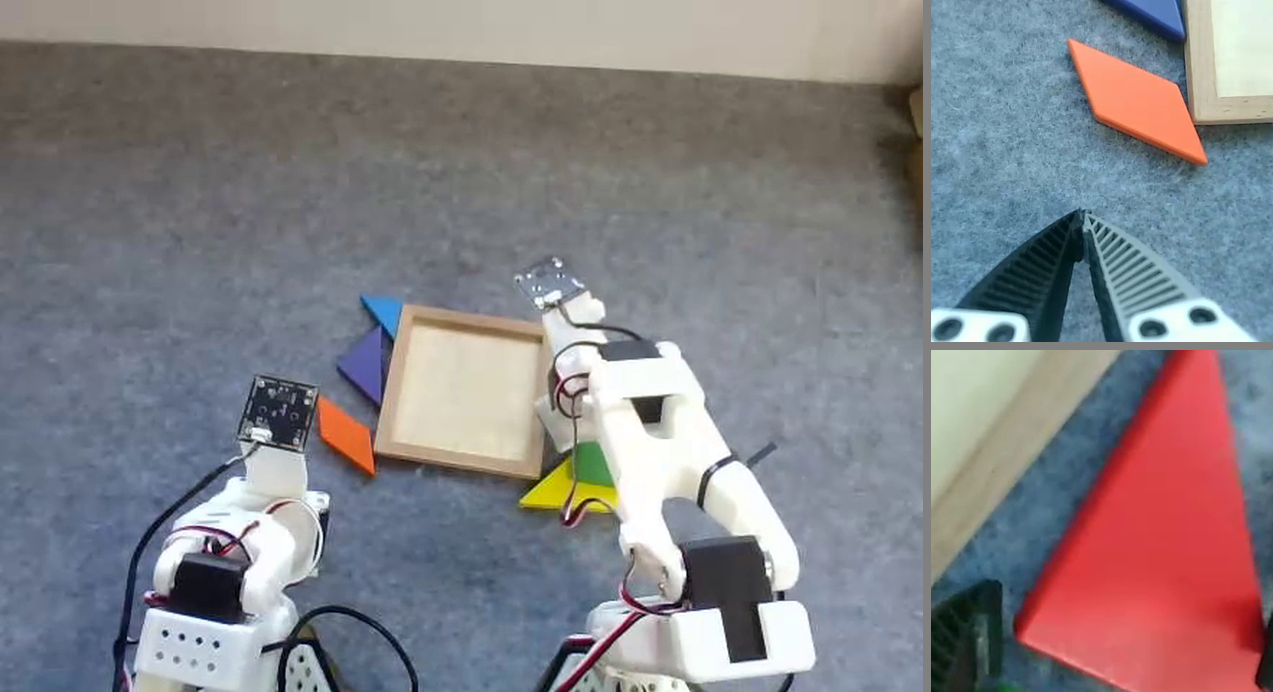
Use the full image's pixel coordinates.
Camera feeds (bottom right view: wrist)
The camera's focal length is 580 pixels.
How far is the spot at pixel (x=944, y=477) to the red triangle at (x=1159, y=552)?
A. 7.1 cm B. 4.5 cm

B. 4.5 cm

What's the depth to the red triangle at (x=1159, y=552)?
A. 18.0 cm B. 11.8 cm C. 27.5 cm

B. 11.8 cm

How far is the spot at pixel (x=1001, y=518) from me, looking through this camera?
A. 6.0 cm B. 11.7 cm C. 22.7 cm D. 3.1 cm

B. 11.7 cm

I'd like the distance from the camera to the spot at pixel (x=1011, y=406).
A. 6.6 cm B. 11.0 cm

B. 11.0 cm

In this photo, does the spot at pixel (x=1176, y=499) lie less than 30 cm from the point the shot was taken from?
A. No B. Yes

B. Yes

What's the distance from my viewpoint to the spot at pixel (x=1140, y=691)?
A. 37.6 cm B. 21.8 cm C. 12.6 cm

C. 12.6 cm

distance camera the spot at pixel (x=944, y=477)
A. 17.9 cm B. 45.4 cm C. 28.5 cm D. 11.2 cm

D. 11.2 cm

